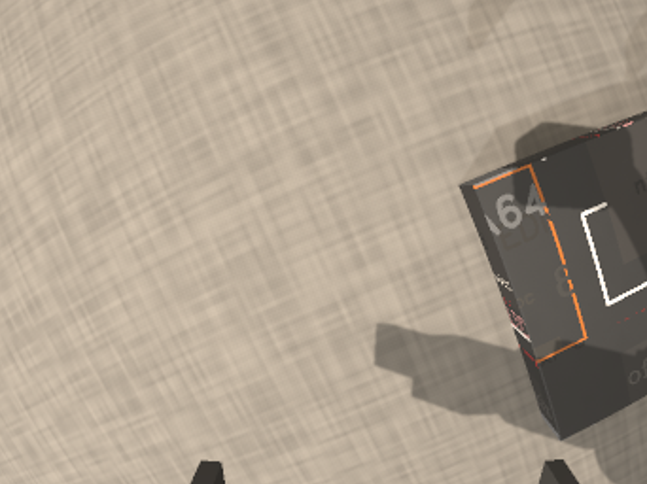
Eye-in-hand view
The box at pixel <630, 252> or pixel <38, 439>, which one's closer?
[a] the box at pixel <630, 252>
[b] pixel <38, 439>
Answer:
[a]
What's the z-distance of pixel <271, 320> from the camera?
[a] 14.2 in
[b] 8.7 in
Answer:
[b]
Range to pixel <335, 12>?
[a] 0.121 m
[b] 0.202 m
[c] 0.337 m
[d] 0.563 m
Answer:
[b]
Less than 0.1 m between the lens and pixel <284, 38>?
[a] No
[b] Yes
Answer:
[a]
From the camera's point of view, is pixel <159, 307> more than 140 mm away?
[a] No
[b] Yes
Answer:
[b]
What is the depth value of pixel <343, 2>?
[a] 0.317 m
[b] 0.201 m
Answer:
[b]
